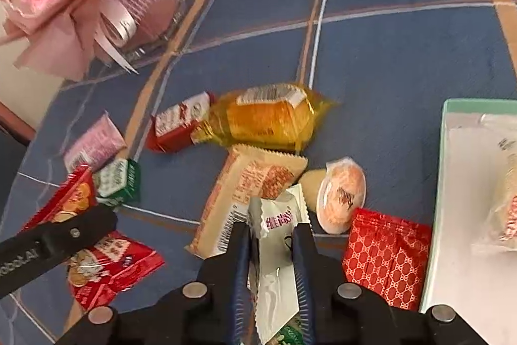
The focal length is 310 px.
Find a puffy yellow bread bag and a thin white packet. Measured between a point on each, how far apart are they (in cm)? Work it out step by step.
Puffy yellow bread bag: at (267, 116), depth ≈ 23.0 cm
Thin white packet: at (277, 278), depth ≈ 11.7 cm
Difference across the image ≈ 7.6 cm
Depth difference = 23.0 − 11.7 = 11.3 cm
Total distance = √(difference across the image² + depth difference²) = √(7.6² + 11.3²) = 13.6 cm
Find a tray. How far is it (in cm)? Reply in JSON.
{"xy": [444, 187], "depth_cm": 16.3}
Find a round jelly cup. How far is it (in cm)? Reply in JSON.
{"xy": [340, 195], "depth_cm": 19.2}
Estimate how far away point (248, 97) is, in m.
0.242
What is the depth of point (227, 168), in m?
0.234
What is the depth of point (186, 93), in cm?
35.5
